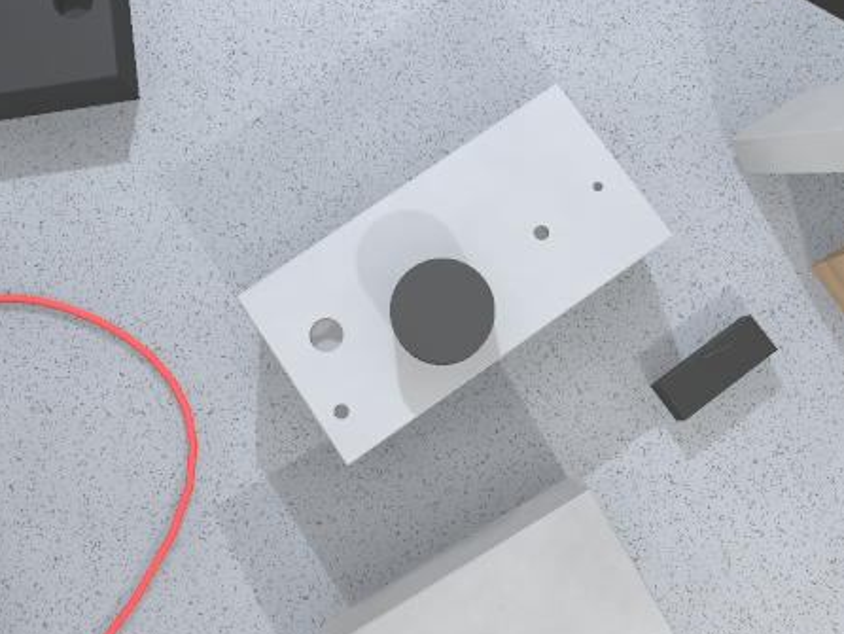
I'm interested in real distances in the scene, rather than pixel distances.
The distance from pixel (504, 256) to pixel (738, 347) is 126 millimeters.
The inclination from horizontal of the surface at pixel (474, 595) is 0°.
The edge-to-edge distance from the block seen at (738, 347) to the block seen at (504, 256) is 52 millimeters.
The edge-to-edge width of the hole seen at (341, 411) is 7 millimeters.
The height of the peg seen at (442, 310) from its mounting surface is 17 millimeters.
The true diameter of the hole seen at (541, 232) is 7 millimeters.
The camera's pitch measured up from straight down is 7°.
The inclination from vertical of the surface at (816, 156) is 0°.
